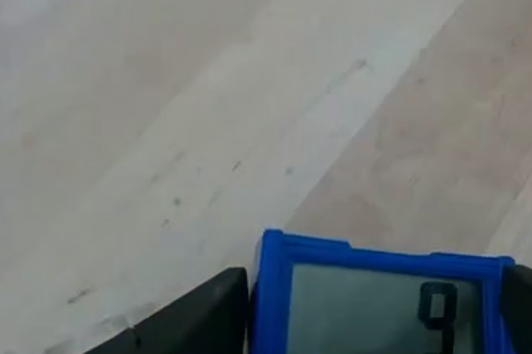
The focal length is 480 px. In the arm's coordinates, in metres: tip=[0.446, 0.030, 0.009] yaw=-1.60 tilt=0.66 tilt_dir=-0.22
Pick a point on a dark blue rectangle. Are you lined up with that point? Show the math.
Dark blue rectangle: pixel (379, 326)
Spot straight below the gripper: (372, 282)
Offset right in the image ≈ 0.001 m
Offset up in the image ≈ -0.010 m
Image right, in the arm's axes = (cos(yaw), sin(yaw)) = (cos(-1.60), sin(-1.60)) = (-0.029, -1.000)
Image up, in the arm's axes = (-sin(yaw), cos(yaw)) = (1.000, -0.029)
Move = offset right × image right + offset up × image up = 0.001 × (-0.029, -1.000) + (-0.010) × (1.000, -0.029) = (-0.010, -0.001) m
Goal = tip + move = (0.446, 0.030) + (-0.010, -0.001) = (0.436, 0.029) m
Length of the move = √((-0.010)² + (-0.001)²) = 0.010 m
Lined up (within 0.02 m)? 0.010 < 0.02, so yes
